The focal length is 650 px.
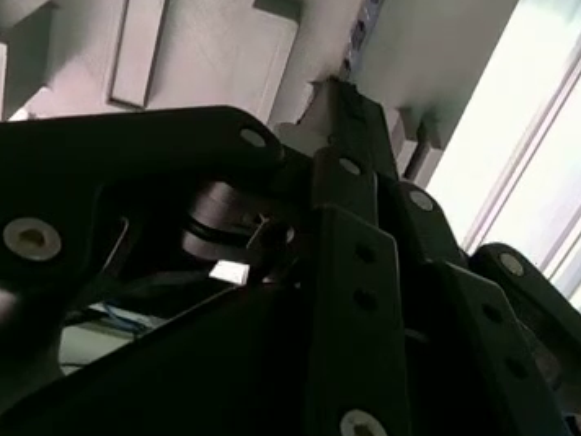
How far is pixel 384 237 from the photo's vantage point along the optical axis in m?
0.10

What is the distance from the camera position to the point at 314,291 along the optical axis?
85 mm

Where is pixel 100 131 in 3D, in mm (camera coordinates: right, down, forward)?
(-29, -13, 98)

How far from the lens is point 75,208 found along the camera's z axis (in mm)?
83

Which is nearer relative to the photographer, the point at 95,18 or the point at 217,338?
the point at 217,338

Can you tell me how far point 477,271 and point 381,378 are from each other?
0.05 meters

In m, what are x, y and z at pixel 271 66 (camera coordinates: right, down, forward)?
(-0.007, -0.055, 0.232)

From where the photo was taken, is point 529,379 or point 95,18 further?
point 95,18

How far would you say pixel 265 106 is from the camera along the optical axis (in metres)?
0.24

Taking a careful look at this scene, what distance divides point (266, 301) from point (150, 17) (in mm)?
165

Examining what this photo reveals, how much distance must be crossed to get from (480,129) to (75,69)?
6.39 inches

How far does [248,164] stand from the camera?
0.11 meters

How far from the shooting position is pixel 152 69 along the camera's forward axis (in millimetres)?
243

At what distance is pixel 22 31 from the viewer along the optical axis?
0.21m

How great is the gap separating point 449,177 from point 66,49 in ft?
0.53

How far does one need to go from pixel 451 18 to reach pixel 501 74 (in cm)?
3.3

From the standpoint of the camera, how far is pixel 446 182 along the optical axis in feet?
0.90

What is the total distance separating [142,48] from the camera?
23.2 cm

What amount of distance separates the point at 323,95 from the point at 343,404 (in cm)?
10.7

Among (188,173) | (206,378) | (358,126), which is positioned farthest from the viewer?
(358,126)

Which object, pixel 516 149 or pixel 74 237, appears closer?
pixel 74 237

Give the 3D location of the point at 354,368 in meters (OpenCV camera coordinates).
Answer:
(0.007, 0.017, 0.076)

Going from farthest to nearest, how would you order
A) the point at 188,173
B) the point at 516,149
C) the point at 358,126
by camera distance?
the point at 516,149 > the point at 358,126 > the point at 188,173
